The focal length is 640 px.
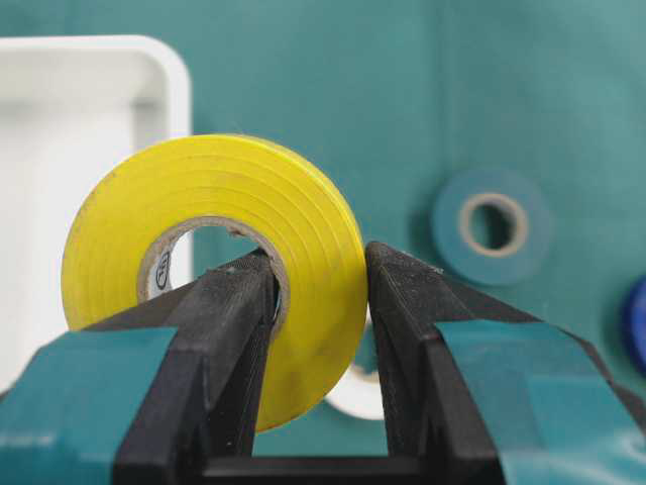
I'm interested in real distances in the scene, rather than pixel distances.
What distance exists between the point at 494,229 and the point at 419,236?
46 mm

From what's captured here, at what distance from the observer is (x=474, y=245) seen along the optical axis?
0.378 meters

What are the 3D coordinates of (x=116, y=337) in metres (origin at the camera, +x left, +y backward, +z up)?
(0.028, -0.091, -0.014)

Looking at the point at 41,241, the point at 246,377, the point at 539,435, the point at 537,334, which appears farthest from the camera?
the point at 41,241

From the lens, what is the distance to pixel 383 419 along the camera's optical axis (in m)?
0.371

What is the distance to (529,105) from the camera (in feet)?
1.348

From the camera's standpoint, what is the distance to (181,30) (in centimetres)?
41.6

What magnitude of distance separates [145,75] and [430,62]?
0.589 ft

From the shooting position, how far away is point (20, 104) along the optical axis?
1.321ft

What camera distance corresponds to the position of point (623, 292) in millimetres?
392

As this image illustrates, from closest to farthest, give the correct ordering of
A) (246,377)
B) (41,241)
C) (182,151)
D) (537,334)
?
(537,334) → (246,377) → (182,151) → (41,241)

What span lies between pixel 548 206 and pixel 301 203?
29.7 cm

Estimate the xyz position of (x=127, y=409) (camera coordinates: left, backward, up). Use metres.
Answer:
(0.021, -0.074, -0.020)

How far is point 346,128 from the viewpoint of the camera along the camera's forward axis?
40.7 centimetres

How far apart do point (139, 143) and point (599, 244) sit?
293mm

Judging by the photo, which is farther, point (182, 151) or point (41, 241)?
point (41, 241)

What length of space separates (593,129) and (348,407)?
23.4 cm

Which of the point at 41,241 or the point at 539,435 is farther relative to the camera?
the point at 41,241

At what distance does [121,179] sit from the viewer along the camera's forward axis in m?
0.144

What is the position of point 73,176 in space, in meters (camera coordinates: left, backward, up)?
(0.149, -0.398, 0.038)

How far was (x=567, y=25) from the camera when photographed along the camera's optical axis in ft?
1.377
